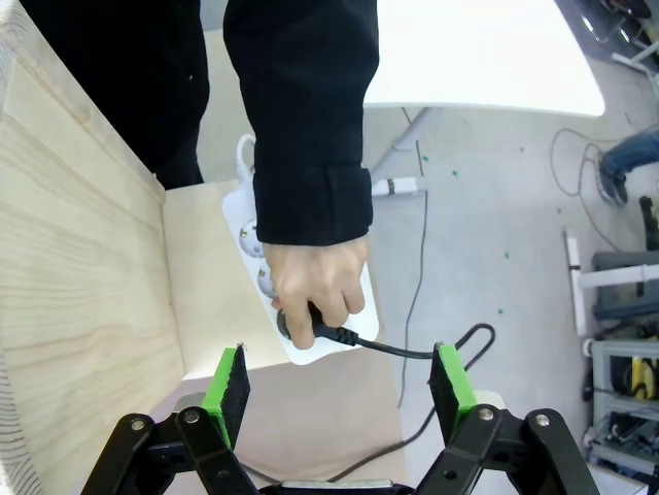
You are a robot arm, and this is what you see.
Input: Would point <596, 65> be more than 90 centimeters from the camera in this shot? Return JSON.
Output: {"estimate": true}
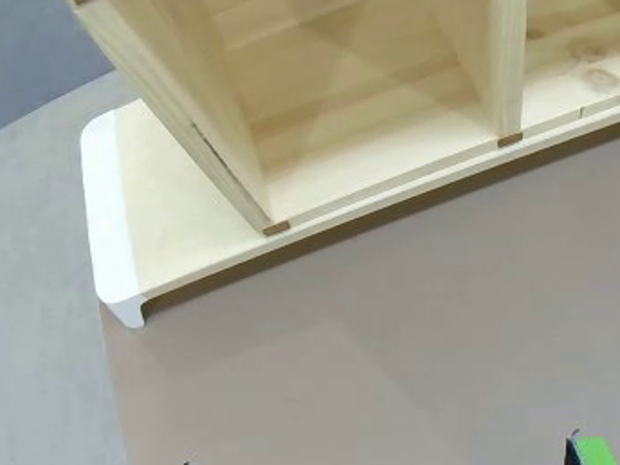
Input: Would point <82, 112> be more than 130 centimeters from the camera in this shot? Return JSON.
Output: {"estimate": true}
